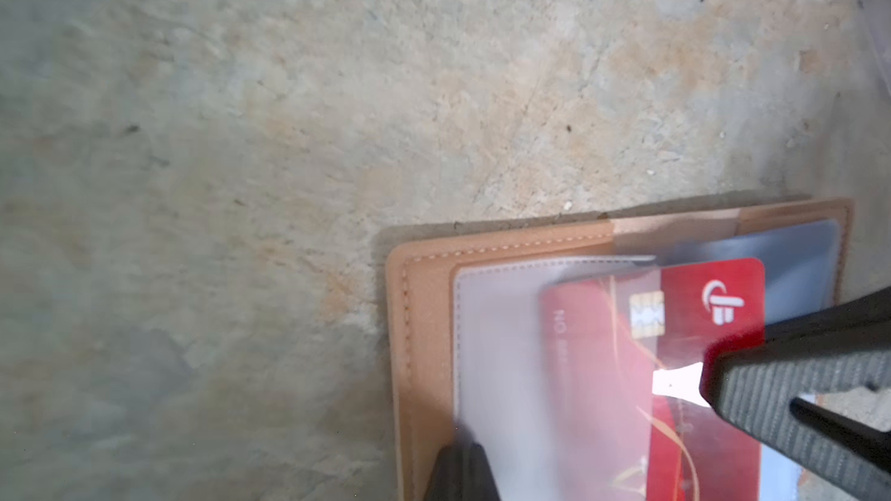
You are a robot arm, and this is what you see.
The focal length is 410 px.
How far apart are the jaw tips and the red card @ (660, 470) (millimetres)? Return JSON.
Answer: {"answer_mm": 62}
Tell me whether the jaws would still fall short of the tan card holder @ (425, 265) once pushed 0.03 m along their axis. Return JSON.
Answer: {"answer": false}
